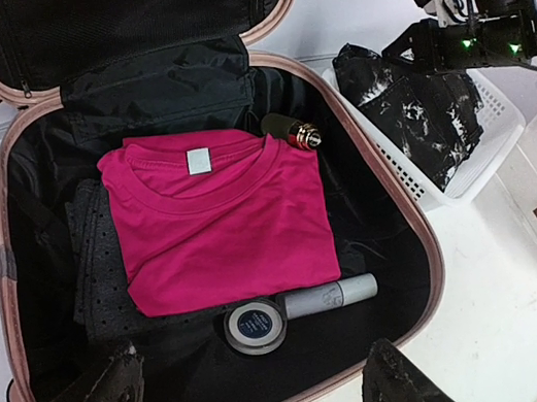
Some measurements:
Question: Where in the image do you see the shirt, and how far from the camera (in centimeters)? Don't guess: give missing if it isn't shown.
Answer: (214, 222), 36.6 centimeters

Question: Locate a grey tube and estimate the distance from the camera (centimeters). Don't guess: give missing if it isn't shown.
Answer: (330, 298), 36.7 centimeters

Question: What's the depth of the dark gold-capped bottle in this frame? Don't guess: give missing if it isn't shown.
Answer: 43.7 centimeters

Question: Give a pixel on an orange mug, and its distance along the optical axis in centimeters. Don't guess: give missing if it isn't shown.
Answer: missing

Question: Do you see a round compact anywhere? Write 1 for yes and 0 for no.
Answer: 1

